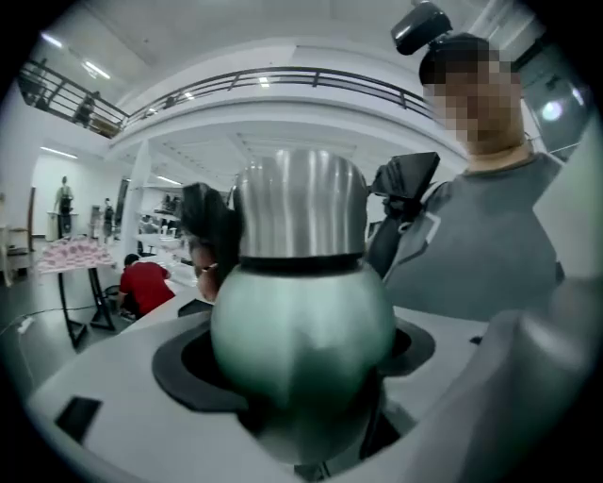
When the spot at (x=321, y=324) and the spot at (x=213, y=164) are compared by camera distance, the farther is the spot at (x=213, y=164).
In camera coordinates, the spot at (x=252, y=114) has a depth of 130.9 centimeters.
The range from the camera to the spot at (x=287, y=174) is 8.5 centimeters.
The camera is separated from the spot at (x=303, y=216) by 8.6 centimeters.
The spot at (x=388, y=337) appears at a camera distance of 8.5 centimeters.
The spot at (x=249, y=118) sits 131.8 centimeters from the camera.
